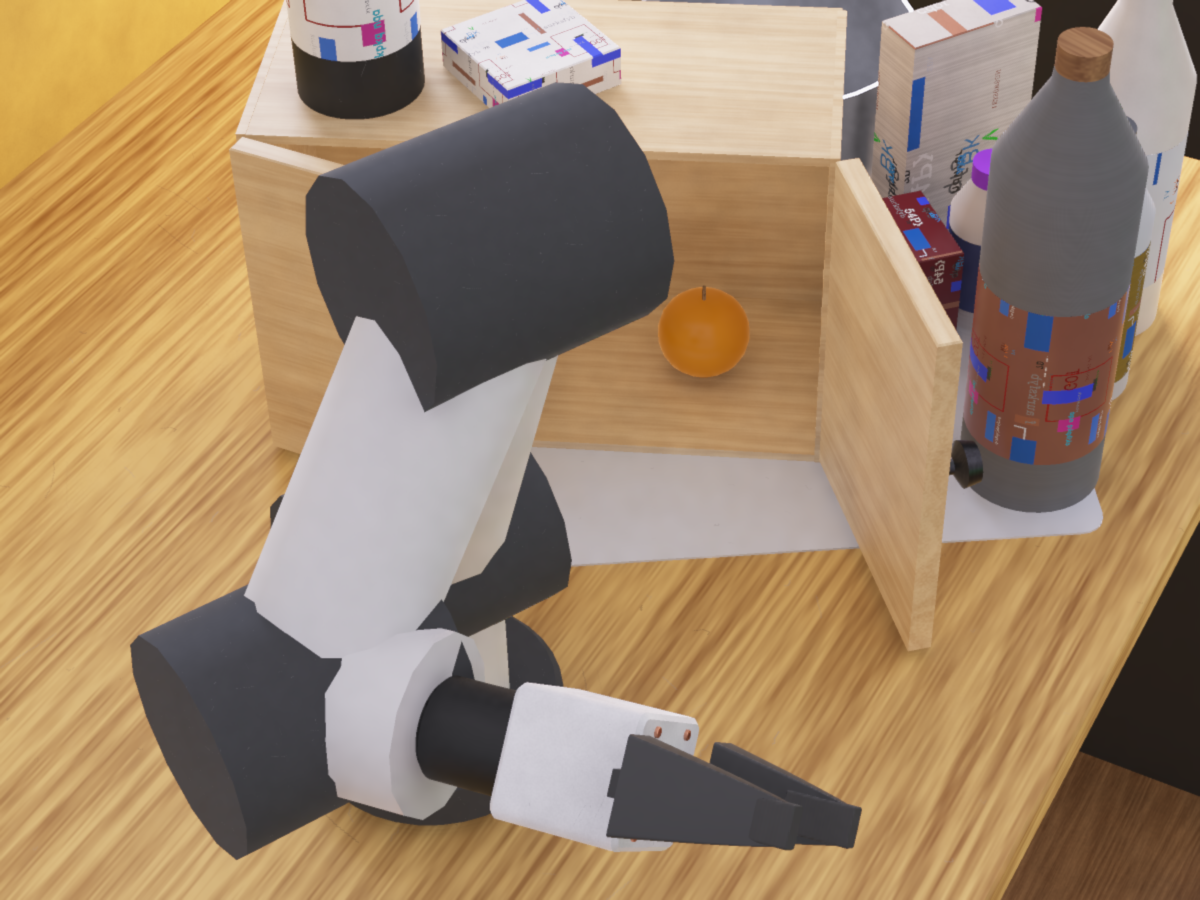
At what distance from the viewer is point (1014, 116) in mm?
1637

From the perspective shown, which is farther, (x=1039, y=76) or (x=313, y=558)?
(x=1039, y=76)

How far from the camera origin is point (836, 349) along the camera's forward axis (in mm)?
1432

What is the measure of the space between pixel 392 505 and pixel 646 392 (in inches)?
21.93

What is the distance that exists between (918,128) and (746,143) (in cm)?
25.8

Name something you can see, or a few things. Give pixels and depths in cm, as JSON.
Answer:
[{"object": "box", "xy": [529, 51], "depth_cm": 140.5}]

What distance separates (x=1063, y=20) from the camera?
78.26 inches

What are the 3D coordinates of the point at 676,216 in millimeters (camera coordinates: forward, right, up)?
(1597, 51, 155)

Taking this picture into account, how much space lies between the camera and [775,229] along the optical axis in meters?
1.596

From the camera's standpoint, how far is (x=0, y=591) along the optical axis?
145.3 centimetres

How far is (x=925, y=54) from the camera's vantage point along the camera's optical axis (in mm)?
1560

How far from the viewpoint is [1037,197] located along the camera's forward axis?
4.370 feet

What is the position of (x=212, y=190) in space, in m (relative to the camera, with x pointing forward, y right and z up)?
(1.753, -0.282, 0.189)

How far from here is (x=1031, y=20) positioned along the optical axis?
1589 mm

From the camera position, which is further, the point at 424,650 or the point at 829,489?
the point at 829,489

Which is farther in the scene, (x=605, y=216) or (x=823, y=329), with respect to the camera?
(x=823, y=329)

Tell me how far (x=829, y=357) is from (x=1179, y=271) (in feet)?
1.118

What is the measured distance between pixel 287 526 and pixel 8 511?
0.514 m
